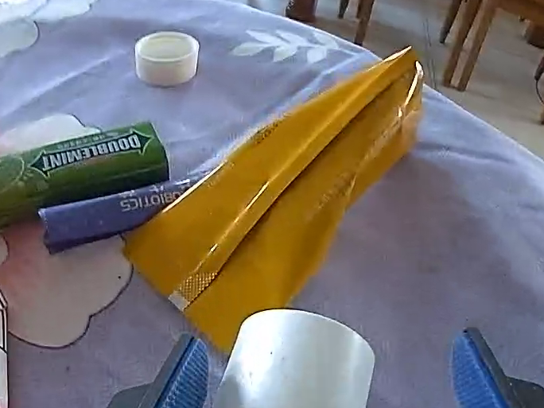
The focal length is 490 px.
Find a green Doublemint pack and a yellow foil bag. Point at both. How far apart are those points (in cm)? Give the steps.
Green Doublemint pack: pixel (70, 173), depth ≈ 16.1 cm
Yellow foil bag: pixel (293, 189), depth ≈ 16.9 cm
Gap in the image plane ≈ 8.2 cm
Depth gap = 16.9 − 16.1 = 0.8 cm
Distance = √(gap in the image plane² + depth gap²) = √(8.2² + 0.8²) = 8.2 cm
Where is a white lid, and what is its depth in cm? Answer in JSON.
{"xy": [167, 58], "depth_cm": 23.0}
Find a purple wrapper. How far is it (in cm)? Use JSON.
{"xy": [94, 221], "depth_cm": 16.1}
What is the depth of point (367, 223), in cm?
19.2
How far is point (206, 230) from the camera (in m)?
0.162
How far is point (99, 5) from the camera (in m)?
0.277
